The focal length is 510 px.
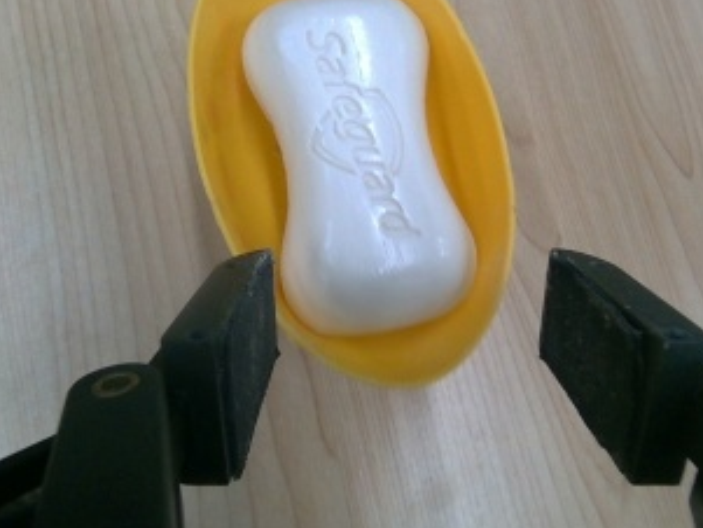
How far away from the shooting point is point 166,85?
0.601ft

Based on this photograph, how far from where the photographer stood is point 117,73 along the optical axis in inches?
7.21

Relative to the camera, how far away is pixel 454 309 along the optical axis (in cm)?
12.3

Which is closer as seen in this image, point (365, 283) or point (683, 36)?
point (365, 283)

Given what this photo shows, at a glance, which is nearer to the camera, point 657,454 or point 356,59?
point 657,454

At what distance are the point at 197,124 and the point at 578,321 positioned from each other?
0.098m

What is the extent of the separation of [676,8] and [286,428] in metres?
0.225

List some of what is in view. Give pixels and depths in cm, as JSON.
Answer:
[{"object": "yellow oval dish", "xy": [227, 167], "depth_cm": 13.2}]

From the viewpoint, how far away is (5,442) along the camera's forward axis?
0.525 ft

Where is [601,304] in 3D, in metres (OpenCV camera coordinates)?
(0.039, 0.006, 0.078)

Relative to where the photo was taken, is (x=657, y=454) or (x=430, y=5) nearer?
(x=657, y=454)

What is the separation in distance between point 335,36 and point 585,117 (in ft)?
0.376

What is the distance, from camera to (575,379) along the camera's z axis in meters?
0.087

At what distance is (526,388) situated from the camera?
0.565ft

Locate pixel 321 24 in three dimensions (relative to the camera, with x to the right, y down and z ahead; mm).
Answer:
(-7, -60, 126)

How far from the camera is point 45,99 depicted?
7.08 inches

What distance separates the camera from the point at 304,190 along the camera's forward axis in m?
0.122

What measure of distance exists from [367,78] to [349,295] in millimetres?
54
